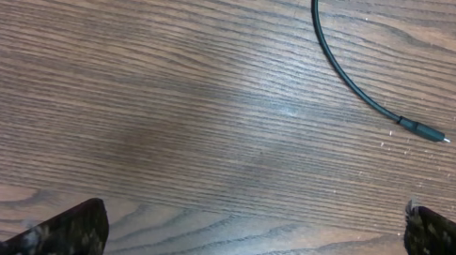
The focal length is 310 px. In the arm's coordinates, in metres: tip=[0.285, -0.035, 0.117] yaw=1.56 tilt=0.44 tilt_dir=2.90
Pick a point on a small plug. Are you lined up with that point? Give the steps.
Small plug: at (416, 127)
Going straight down, the gripper lands at: (241, 153)
Offset right in the image ~ 0.130 m
Offset up in the image ~ 0.018 m
Image right, in the arm's axes = (cos(yaw), sin(yaw)) = (cos(1.56), sin(1.56)) = (0.011, 1.000)
Image up, in the arm's axes = (-sin(yaw), cos(yaw)) = (-1.000, 0.011)
Move = offset right * image right + offset up * image up = 0.130 * (0.011, 1.000) + 0.018 * (-1.000, 0.011) = (-0.017, 0.130) m
Goal = tip + move = (0.285, -0.035) + (-0.017, 0.130) = (0.268, 0.095) m
Length of the move = sqrt((-0.017)**2 + 0.130**2) = 0.131 m
Lined up (within 0.02 m)? 0.131 >= 0.02, so no
